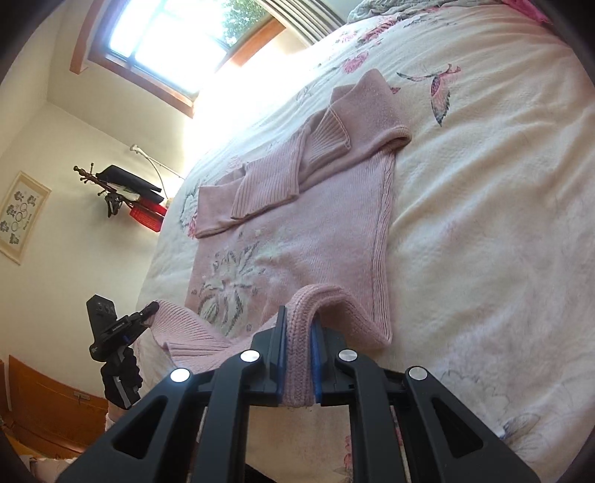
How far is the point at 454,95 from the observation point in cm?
18.0

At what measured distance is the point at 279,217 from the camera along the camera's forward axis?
0.353 meters

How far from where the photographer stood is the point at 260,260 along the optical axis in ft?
1.123

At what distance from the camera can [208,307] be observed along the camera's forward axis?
40.3cm

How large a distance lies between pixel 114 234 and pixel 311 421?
102.64 inches

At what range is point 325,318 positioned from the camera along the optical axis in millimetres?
128

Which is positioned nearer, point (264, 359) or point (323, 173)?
point (264, 359)

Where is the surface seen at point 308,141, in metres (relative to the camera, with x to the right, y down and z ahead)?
(0.019, -0.196, 0.368)

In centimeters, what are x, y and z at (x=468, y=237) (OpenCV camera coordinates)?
(13.7, -1.3, 14.6)

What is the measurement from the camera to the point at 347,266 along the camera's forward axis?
21.9 centimetres

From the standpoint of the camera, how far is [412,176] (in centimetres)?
20.3

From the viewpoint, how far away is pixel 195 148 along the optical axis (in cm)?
226.7

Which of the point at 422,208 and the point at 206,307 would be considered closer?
the point at 422,208

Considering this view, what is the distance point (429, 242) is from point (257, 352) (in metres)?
0.161

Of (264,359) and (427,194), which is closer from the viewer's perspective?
(264,359)

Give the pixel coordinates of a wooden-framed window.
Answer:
[160, 41]

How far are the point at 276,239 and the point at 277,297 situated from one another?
99mm

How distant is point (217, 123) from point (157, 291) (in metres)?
1.997
